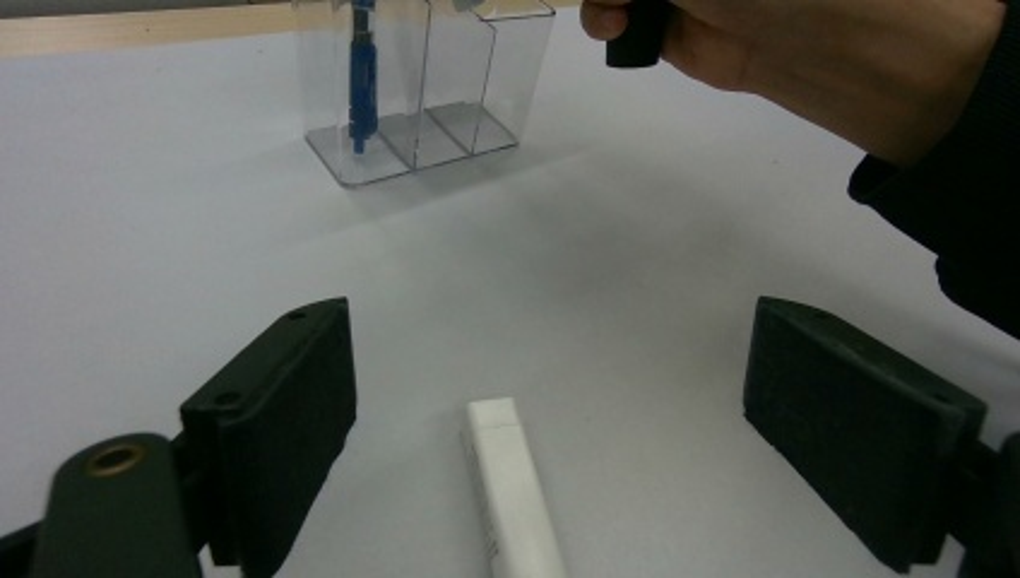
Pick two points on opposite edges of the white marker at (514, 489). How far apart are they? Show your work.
Real size ≈ 2.1 cm
Edge pixels: (479, 497), (540, 484)
Apparent size = √((540 - 479)² + (497 - 484)²) = 62 px
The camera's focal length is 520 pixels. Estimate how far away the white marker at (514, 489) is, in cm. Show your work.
Depth = focal length × real size / apparent size = 520 × 2.1 / 62 = 17.6 cm
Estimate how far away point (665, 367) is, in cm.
25.1
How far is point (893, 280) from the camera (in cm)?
33.9
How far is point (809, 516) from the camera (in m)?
0.214
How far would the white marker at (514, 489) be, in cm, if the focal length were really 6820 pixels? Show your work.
Depth = focal length × real size / apparent size = 6820 × 2.1 / 62 = 231.0 cm
